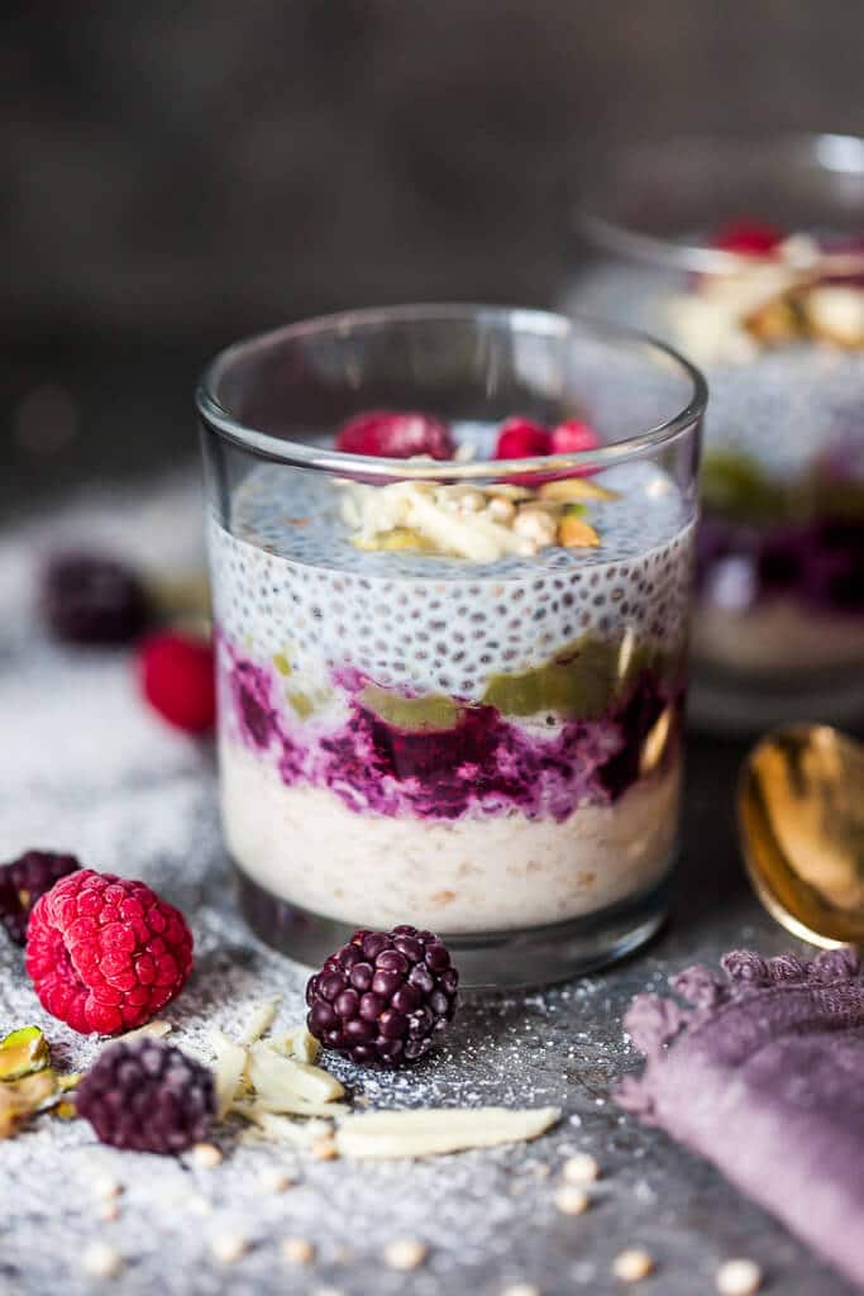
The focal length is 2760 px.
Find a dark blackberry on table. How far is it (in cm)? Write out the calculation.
Location: (383, 995)
Edge pixels: (311, 1032), (449, 962)
Size in the image = √((449 - 311)² + (1032 - 962)²) = 155 px
True size ≈ 2.1 cm
Distance = focal length × true size / size in the image = 2760 × 2.1 / 155 = 37.4 cm
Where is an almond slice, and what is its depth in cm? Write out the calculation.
Location: (439, 1130)
Edge pixels: (335, 1138), (558, 1118)
Size in the image = √((558 - 335)² + (1138 - 1118)²) = 224 px
True size ≈ 3.0 cm
Distance = focal length × true size / size in the image = 2760 × 3.0 / 224 = 37.0 cm
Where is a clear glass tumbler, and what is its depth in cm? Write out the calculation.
Location: (452, 633)
Edge pixels: (437, 306), (468, 980)
Size in the image = √((468 - 437)² + (980 - 306)²) = 675 px
True size ≈ 9.6 cm
Distance = focal length × true size / size in the image = 2760 × 9.6 / 675 = 39.3 cm
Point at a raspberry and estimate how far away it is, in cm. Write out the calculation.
Location: (106, 953)
Edge pixels: (30, 920), (184, 984)
Size in the image = √((184 - 30)² + (984 - 920)²) = 167 px
True size ≈ 2.3 cm
Distance = focal length × true size / size in the image = 2760 × 2.3 / 167 = 38.0 cm
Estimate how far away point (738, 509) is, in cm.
47.6
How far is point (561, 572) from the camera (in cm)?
37.7
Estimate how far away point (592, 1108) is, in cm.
37.5
